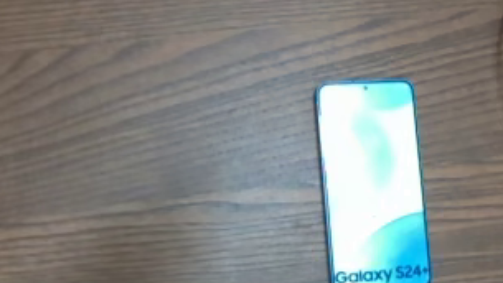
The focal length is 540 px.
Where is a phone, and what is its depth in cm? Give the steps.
Position in the image: (366, 109)
Endpoints: (323, 191), (421, 182)
Size in pixels = √((421 − 323)² + (191 − 182)²) = 98 px
Physical size ≈ 7.5 cm
Depth = focal length × physical size ÷ size in pixels = 540 × 7.5 ÷ 98 = 41.3 cm
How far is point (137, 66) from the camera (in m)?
0.39
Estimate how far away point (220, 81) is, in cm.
39.9
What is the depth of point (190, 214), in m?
0.39
